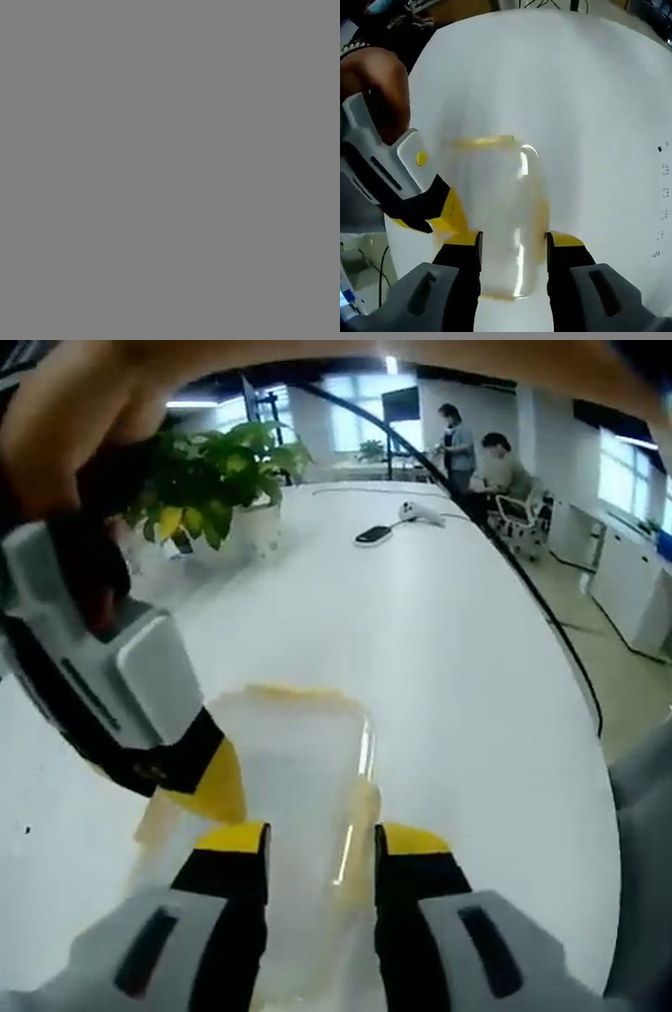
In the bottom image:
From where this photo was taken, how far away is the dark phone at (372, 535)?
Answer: 58.0 centimeters
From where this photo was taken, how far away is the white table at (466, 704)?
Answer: 25.8 centimeters
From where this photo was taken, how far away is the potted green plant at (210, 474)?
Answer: 37.1 centimeters
